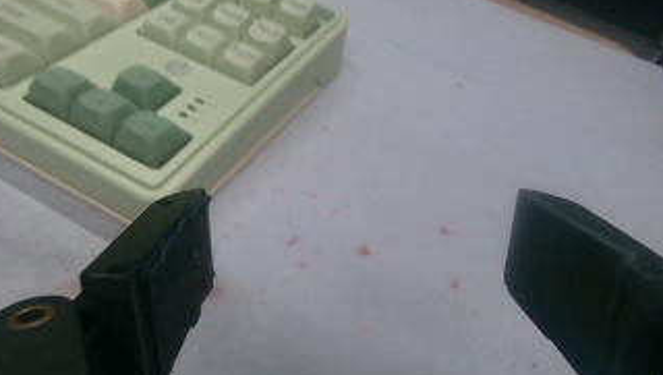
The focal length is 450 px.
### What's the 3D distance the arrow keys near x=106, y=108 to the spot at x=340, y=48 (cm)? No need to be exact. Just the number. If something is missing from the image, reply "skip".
13

